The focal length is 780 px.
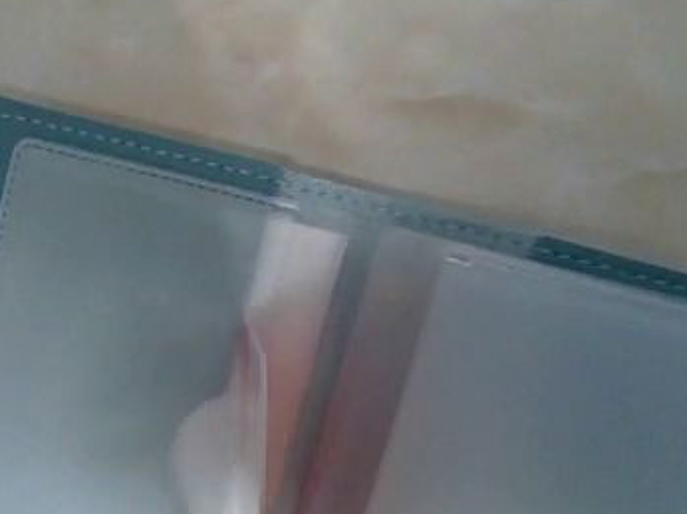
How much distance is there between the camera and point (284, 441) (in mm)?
133

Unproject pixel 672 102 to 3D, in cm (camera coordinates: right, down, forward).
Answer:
(5.2, -2.4, 13.5)

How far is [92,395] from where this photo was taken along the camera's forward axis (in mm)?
131

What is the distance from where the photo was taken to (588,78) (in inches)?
5.34

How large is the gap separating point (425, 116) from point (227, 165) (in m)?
0.035

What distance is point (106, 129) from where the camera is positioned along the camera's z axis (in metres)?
0.139

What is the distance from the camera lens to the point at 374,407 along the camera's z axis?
5.23 inches

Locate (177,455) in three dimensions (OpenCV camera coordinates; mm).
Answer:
(-29, 34, 130)

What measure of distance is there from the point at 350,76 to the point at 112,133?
0.043m

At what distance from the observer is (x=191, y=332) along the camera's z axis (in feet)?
0.428

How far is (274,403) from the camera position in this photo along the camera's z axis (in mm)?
133

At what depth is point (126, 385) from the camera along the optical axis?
0.428ft

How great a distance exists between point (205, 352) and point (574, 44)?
0.258ft

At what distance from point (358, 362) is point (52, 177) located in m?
0.064

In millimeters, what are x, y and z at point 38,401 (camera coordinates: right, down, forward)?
(-54, 26, 133)

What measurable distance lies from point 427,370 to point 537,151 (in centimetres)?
4.0

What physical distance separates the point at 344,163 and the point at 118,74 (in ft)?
0.143

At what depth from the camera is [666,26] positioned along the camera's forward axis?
13.5 cm
